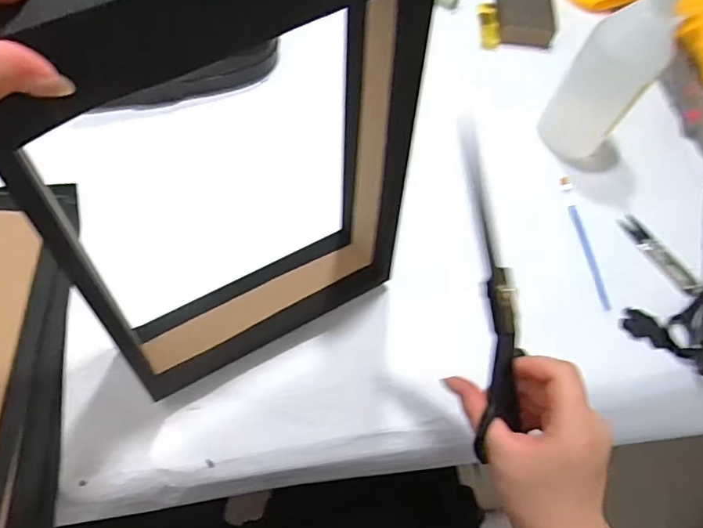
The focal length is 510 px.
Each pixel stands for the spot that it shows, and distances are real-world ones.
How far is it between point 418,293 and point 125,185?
33.0cm

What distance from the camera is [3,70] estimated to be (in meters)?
0.185

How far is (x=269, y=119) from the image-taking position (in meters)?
0.624

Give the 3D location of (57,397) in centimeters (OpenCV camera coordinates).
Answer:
(-26.0, 11.8, 41.4)

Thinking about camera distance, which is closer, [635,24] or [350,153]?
[350,153]

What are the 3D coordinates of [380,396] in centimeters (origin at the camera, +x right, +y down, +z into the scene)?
(2.5, 12.3, 46.3)

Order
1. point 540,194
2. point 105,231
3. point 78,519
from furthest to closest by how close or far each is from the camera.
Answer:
point 540,194 → point 105,231 → point 78,519

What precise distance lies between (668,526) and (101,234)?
1.271m

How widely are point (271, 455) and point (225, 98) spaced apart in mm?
420

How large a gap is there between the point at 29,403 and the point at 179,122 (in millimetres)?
349

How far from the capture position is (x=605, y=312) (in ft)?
1.811

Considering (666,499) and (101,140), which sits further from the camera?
(666,499)

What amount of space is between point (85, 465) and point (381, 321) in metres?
0.295

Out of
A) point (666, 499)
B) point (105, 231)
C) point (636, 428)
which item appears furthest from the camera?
point (666, 499)

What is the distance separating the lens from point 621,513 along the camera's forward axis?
117.2cm

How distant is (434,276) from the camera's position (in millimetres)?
505

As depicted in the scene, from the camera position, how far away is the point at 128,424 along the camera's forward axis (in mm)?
412

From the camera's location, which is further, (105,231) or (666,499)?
(666,499)

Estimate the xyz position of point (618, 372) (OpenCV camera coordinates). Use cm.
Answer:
(27.0, 11.5, 55.2)

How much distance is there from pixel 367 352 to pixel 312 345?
52 mm

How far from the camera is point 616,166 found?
2.090ft

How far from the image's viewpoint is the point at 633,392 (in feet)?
1.795

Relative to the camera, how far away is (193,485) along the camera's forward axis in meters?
0.407
